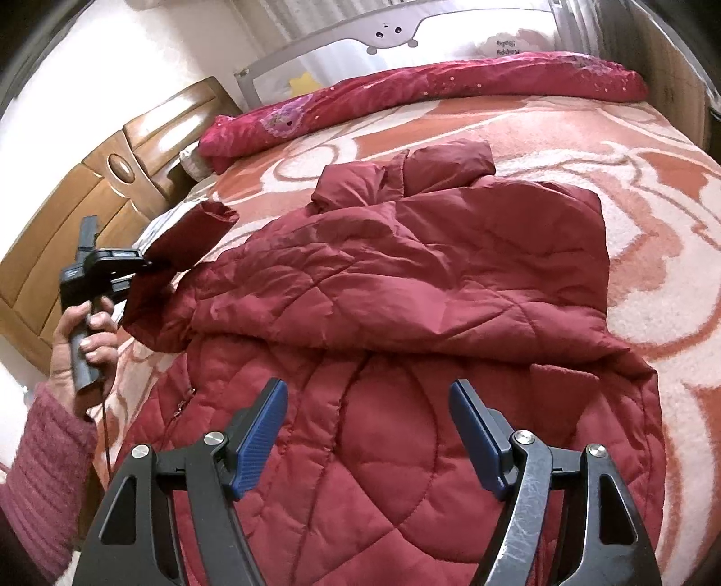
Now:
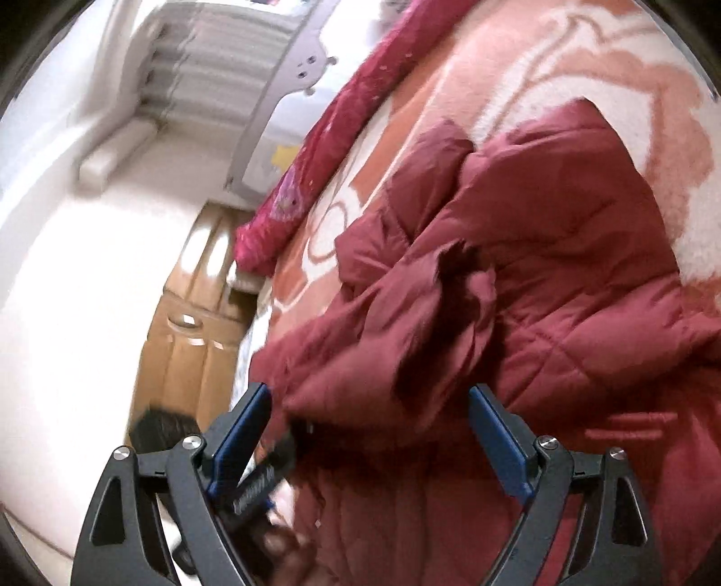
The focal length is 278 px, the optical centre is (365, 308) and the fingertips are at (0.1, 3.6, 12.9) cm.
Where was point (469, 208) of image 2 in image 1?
[480, 199]
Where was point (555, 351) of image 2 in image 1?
[515, 306]
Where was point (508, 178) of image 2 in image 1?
[522, 199]
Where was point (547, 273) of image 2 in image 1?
[512, 269]
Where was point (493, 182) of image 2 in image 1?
[508, 195]
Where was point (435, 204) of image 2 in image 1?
[445, 185]
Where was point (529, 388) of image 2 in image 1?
[487, 322]
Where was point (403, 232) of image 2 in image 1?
[403, 190]
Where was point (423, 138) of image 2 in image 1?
[462, 142]
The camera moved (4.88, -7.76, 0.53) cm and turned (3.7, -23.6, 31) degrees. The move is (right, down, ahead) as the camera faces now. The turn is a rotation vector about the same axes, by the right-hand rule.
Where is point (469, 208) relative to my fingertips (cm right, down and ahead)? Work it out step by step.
Match in image 1: (480, 199)
Lens distortion: too large to triangulate
Estimated depth ≈ 17.2 cm
Right of the camera ≈ 7.1 cm
Down from the camera ≈ -6.9 cm
Offset = (right, down, depth) - fingertips = (7.1, -6.9, 17.2) - (0.1, 3.6, 12.9) = (7.0, -10.5, 4.3) cm
Between the fingers? no
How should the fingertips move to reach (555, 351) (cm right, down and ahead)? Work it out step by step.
Match in image 1: (515, 306)
Lens distortion: too large to triangulate
Estimated depth ≈ 10.9 cm
Right of the camera ≈ 9.1 cm
Down from the camera ≈ 2.1 cm
Offset = (right, down, depth) - fingertips = (9.1, 2.1, 10.9) - (0.1, 3.6, 12.9) = (9.0, -1.5, -2.0) cm
Between the fingers? no
